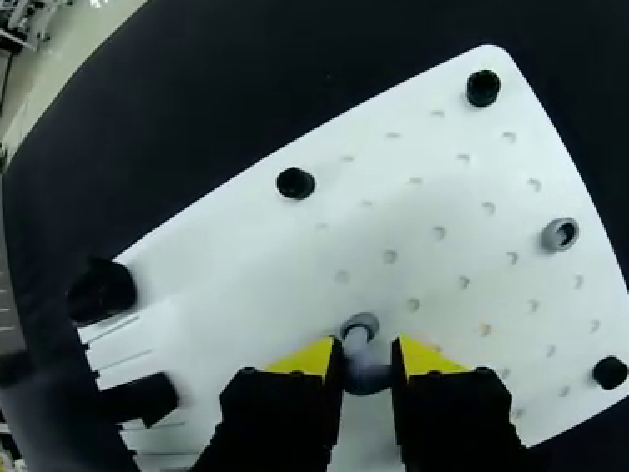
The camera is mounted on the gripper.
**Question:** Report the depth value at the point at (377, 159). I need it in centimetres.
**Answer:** It's about 13.1 cm away.

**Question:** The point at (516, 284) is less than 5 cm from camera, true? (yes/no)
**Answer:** No

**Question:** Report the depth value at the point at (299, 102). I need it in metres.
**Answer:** Looks like 0.150 m.

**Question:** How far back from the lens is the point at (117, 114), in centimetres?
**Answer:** It's roughly 20.3 cm from the lens.

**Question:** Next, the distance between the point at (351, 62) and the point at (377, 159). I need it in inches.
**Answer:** It's about 1.9 in.

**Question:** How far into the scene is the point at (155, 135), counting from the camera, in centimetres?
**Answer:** Roughly 18.5 cm from the viewpoint.

